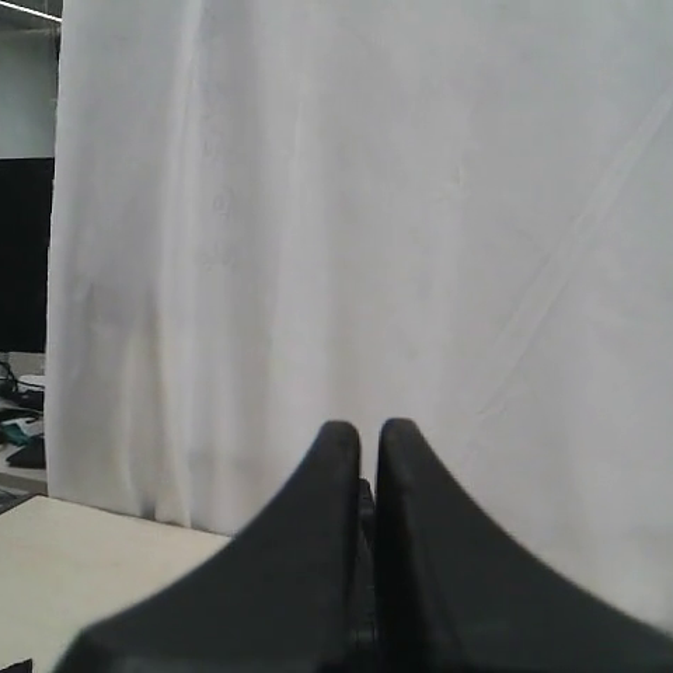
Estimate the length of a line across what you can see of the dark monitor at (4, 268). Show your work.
Real size ≈ 37.9 cm
Opposite edges: (4, 159), (4, 351)
Size in the image = 351 - 159 = 192 px
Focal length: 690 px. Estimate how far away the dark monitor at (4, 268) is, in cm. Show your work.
Distance = focal length * real size / size in the image = 690 * 37.9 / 192 = 136.2 cm
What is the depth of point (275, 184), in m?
0.890
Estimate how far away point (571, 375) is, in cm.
79.7
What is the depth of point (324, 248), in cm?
87.8
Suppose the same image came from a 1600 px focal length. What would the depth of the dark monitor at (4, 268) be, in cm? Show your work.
Distance = focal length * real size / size in the image = 1600 * 37.9 / 192 = 315.8 cm
